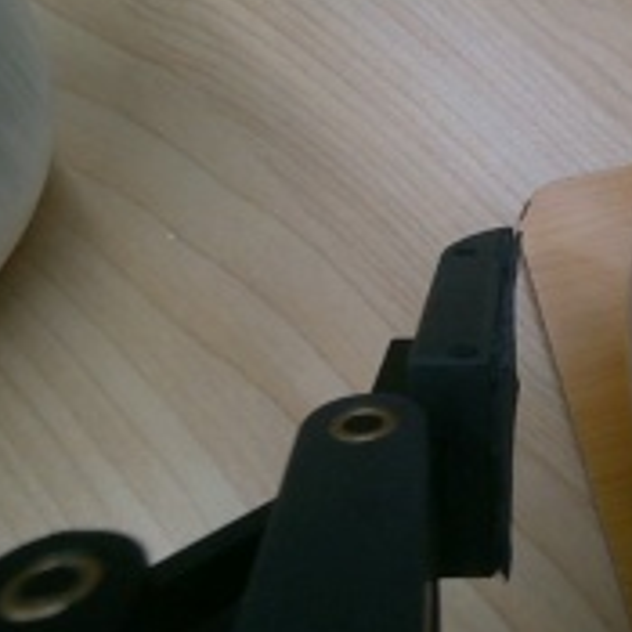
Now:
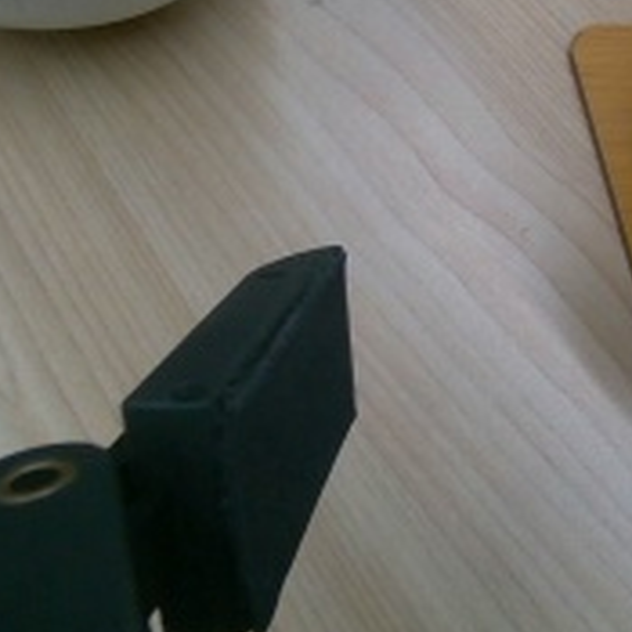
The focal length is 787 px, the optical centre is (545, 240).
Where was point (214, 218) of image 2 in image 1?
hidden
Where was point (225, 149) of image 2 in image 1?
[58, 487]
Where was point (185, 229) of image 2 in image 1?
hidden
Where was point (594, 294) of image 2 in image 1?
[560, 620]
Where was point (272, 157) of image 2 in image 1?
[118, 486]
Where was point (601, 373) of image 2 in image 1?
out of view
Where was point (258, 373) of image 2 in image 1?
on the gripper
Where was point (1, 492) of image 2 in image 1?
on the gripper
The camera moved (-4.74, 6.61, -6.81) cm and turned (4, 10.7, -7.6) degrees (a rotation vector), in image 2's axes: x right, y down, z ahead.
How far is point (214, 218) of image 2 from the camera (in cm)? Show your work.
In image 1: hidden, so can't triangulate
Depth by eye ≈ 18.7 cm
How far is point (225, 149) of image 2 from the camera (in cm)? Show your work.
In image 1: (58, 487)
Lens distortion: small
With the camera's turn undone = (58, 487) rotated by (-4, -10.7, 7.6) degrees = (-231, 503)
Disparity in x = -231 - 225 = -456 px
Pixels from centre = -231 - 545 = -776 px
Depth = (focal length · move right - pixels from centre · move ahead) / disparity = (787 · (-4.74) - (-776) · (-6.81)) / (-456) = (-3730.38 - 5284.56) / (-456) = -9014.94 / (-456) = 19.8 cm
